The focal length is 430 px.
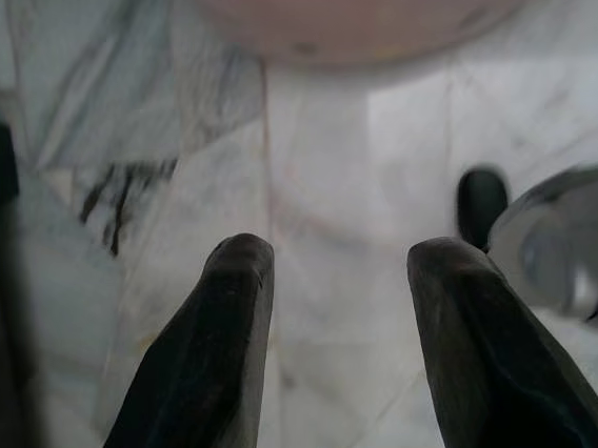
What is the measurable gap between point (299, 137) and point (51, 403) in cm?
73.4

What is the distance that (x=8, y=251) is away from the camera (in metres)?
0.818

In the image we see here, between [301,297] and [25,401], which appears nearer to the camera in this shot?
[301,297]

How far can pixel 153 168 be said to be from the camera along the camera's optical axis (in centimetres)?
69.3

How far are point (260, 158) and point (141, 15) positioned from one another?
0.942 feet

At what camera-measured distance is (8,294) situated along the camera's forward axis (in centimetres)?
83.9

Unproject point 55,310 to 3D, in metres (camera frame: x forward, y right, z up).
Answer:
(0.821, -0.462, -0.165)

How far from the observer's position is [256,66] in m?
0.633

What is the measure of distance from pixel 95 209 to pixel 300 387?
18.00 inches

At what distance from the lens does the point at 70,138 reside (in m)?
0.721

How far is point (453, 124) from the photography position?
23.14 inches

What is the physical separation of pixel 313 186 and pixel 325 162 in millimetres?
41

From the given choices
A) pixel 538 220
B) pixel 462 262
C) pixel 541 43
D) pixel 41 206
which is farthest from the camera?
pixel 41 206

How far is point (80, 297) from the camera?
2.601ft

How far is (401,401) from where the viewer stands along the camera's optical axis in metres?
0.658

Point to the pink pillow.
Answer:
[351,12]

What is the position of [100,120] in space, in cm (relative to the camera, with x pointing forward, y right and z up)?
(70.1, -32.1, 16.9)

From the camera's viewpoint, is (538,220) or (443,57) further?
(443,57)
